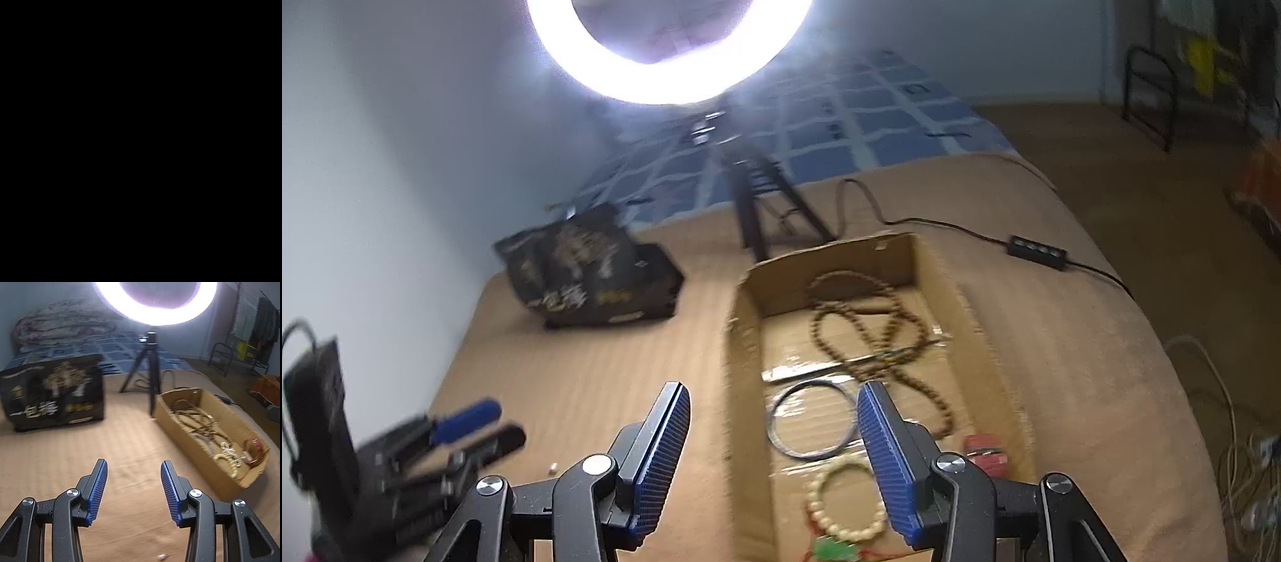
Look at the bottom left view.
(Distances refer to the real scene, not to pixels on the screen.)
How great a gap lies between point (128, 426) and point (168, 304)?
28.9 cm

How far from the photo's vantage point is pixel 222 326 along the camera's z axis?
5.609ft

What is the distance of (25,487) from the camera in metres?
0.193

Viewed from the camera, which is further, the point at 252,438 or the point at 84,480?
the point at 252,438

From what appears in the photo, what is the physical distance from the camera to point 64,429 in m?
0.306

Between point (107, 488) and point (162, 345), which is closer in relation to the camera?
point (107, 488)

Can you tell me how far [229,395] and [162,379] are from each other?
1.101 meters

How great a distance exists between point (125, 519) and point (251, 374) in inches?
115.81

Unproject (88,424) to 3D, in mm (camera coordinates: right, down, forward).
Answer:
(-115, 4, 329)

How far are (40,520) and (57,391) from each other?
0.264 meters

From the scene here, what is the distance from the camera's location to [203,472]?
0.842 ft

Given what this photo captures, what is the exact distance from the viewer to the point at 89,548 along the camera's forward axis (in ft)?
0.494

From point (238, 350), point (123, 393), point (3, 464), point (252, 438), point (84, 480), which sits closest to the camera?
point (84, 480)

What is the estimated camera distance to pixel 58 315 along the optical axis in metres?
0.679

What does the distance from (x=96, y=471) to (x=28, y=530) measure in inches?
2.46

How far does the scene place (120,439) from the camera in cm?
31.0

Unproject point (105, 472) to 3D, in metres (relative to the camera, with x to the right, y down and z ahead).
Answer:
(-0.026, 0.039, 0.112)

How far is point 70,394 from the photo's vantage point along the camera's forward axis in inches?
11.12

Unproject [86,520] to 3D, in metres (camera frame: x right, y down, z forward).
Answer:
(-0.027, 0.050, 0.063)

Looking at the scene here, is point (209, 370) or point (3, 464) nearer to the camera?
point (3, 464)

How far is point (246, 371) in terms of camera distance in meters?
2.146

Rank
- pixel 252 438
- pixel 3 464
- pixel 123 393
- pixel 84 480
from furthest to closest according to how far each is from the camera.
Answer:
pixel 123 393 → pixel 252 438 → pixel 3 464 → pixel 84 480

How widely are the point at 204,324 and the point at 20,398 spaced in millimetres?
2175
